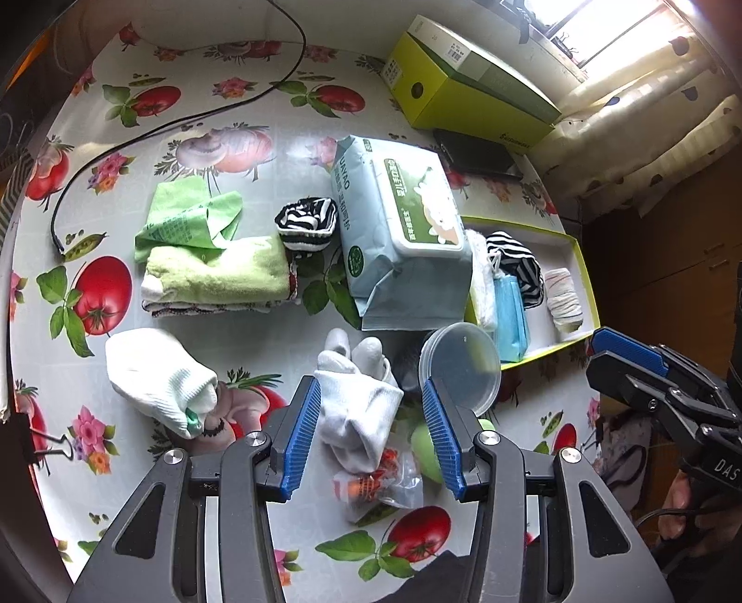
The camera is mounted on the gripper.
(1) If both were the same real size, which would look bigger in the photo: the wipes pack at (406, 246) or the black phone?
Solution: the wipes pack
(2) Would a stick that only spans the distance from the camera to the black phone be long enough to touch the wipes pack from the camera?
Solution: yes
